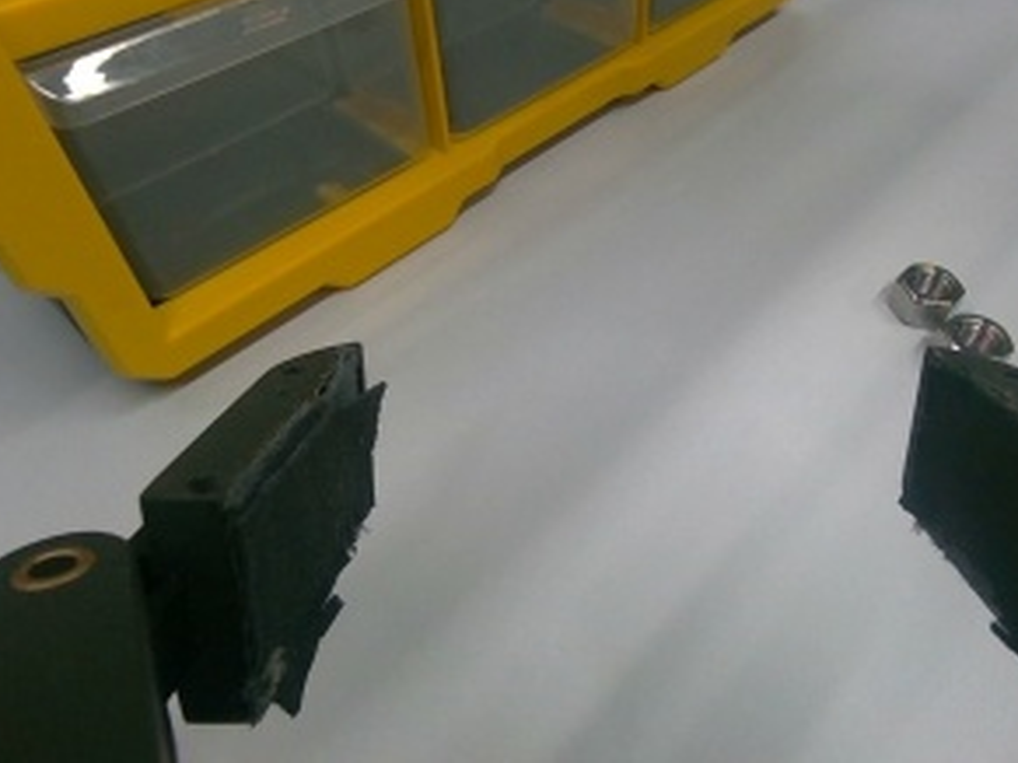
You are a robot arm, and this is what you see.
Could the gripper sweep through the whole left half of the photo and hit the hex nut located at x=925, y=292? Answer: no
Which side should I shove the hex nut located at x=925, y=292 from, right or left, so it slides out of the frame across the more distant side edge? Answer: right
